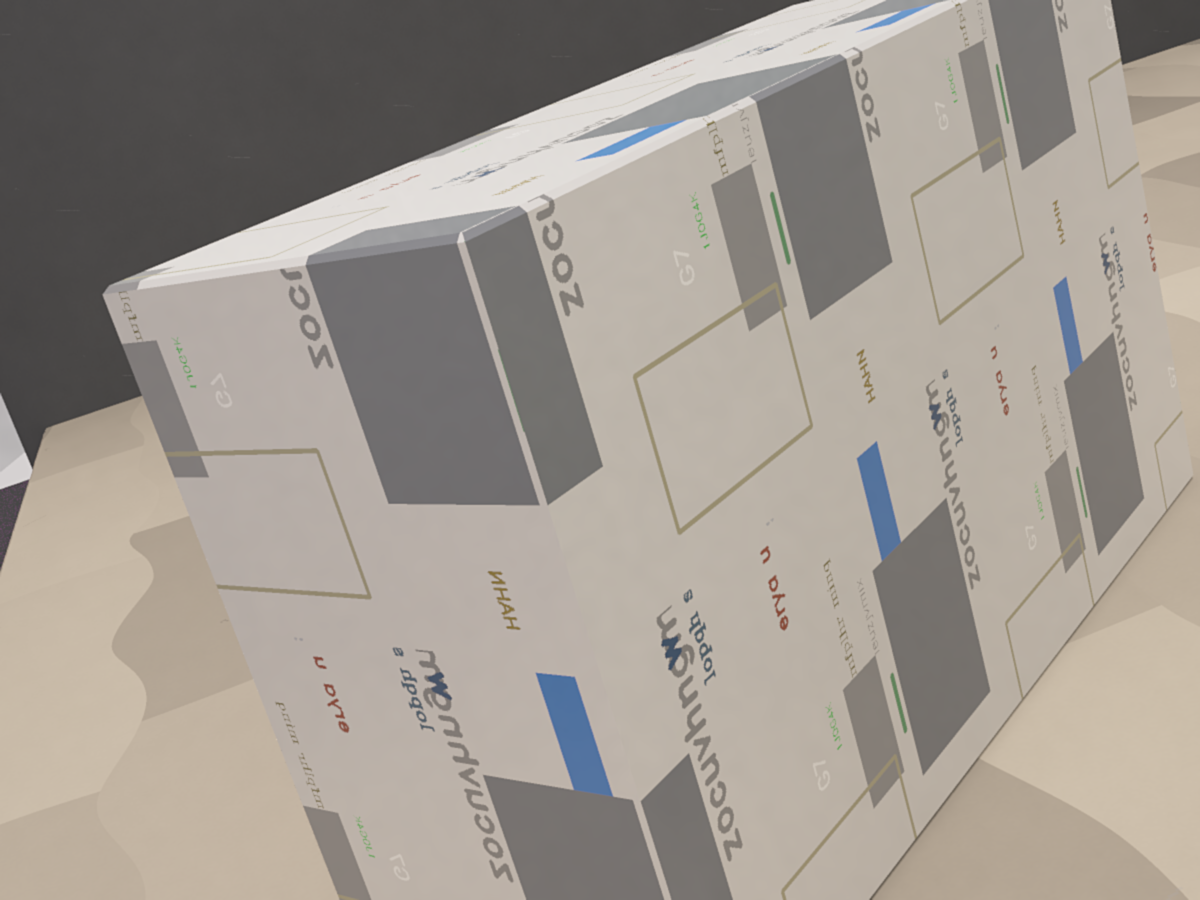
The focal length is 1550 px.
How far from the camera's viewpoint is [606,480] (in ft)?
0.539

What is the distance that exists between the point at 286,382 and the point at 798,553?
66mm

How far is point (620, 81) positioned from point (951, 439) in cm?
8.2

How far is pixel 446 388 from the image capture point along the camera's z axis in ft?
0.522

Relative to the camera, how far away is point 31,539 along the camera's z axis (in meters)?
0.498

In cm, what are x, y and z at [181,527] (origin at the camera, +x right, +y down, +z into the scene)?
(-12.5, 2.3, 46.2)

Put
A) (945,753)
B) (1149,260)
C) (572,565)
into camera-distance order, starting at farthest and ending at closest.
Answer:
1. (1149,260)
2. (945,753)
3. (572,565)

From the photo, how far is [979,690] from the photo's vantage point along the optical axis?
9.00 inches

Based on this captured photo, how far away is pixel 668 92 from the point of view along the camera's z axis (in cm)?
21.8

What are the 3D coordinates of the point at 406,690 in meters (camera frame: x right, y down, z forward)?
(-0.023, 0.029, 0.185)

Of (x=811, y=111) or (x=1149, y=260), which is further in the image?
(x=1149, y=260)

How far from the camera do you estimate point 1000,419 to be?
0.772ft

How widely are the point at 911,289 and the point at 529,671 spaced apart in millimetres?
82

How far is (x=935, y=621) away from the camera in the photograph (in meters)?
0.219

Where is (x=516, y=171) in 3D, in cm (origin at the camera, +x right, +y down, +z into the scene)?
(-1.0, -3.3, 18.2)

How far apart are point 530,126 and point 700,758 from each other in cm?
9.9

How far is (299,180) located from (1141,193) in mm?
455

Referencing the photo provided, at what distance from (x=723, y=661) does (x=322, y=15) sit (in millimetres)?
536

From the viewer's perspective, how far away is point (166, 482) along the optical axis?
518 millimetres

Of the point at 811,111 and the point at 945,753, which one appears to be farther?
the point at 945,753

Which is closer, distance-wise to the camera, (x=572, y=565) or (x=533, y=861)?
(x=572, y=565)

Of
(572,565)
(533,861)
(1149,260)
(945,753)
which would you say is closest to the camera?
(572,565)

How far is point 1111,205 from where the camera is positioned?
26.9 centimetres
